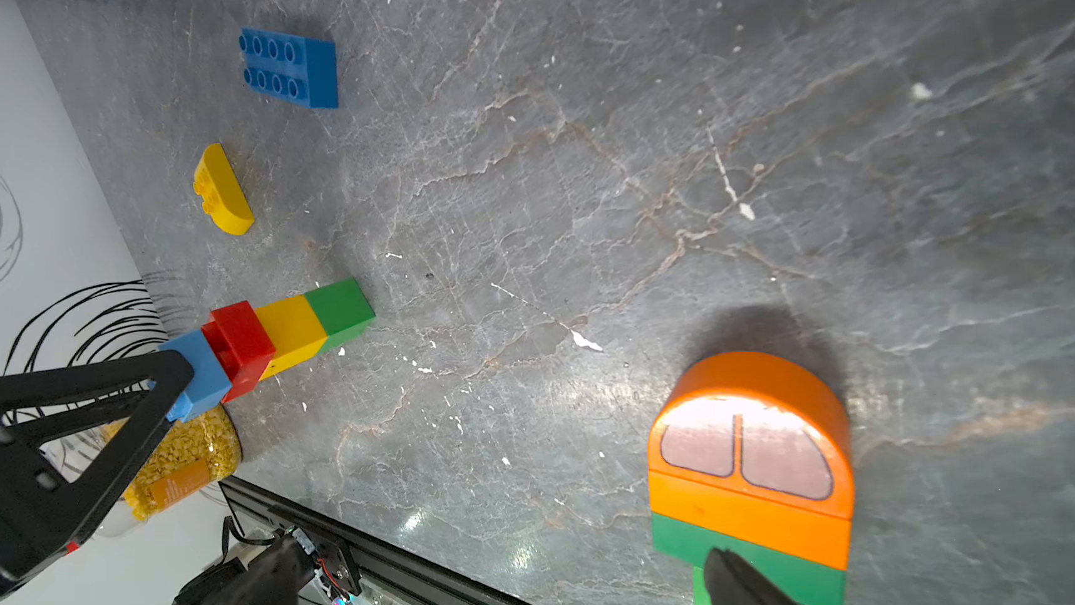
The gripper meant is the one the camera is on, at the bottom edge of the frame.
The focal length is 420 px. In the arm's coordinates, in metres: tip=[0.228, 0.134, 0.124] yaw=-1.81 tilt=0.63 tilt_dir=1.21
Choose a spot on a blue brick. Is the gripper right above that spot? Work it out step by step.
Blue brick: at (292, 62)
Spot straight below the gripper: (666, 369)
Offset right in the picture: about -0.210 m
Offset up in the picture: about 0.124 m
Picture right, in the arm's axes = (cos(yaw), sin(yaw)) = (cos(-1.81), sin(-1.81)) = (-0.237, -0.972)
Picture up, in the arm's axes = (-sin(yaw), cos(yaw)) = (0.972, -0.237)
Move = offset right * picture right + offset up * picture up = -0.210 * (-0.237, -0.972) + 0.124 * (0.972, -0.237) = (0.170, 0.175) m
New position = tip + move = (0.228, 0.134) + (0.170, 0.175) = (0.398, 0.309) m
Length of the move = sqrt(0.170^2 + 0.175^2) = 0.244 m
Lined up (within 0.02 m)? 0.244 >= 0.02, so no
